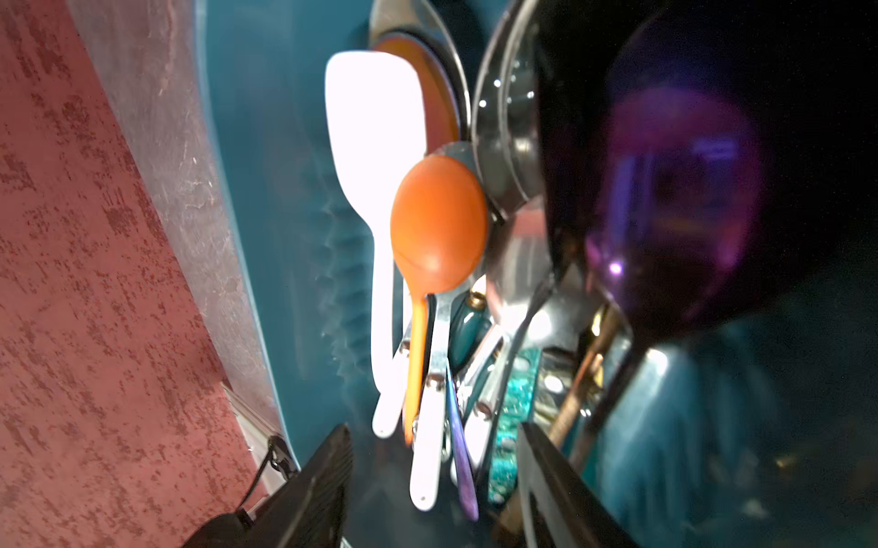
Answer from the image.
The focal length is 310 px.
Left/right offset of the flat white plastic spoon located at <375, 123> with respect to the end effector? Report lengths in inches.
0.9 inches left

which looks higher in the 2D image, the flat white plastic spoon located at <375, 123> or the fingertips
the flat white plastic spoon located at <375, 123>

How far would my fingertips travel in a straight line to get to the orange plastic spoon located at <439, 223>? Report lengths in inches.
2.5 inches

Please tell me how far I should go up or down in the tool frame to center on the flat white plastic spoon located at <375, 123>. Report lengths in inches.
3.2 inches up

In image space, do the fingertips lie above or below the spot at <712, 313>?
below

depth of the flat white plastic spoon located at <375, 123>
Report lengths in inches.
4.4 inches

